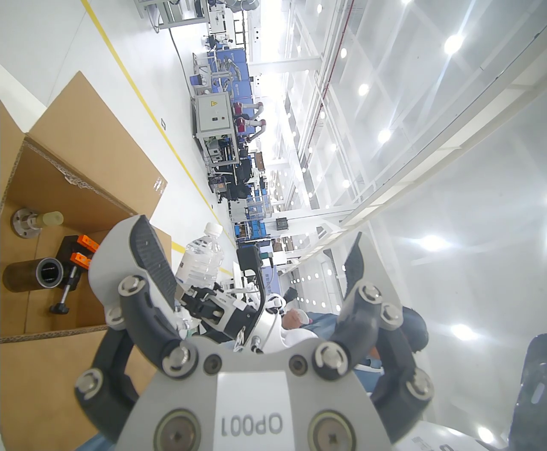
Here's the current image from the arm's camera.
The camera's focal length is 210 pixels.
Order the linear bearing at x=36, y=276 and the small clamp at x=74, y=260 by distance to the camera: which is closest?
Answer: The linear bearing
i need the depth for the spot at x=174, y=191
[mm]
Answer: 2712 millimetres
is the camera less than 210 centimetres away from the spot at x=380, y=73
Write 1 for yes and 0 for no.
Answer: 0
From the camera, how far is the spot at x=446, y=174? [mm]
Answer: 2565 millimetres
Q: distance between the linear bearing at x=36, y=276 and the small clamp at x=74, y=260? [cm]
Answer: 7.2 centimetres
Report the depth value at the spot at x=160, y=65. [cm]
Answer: 271.6 centimetres
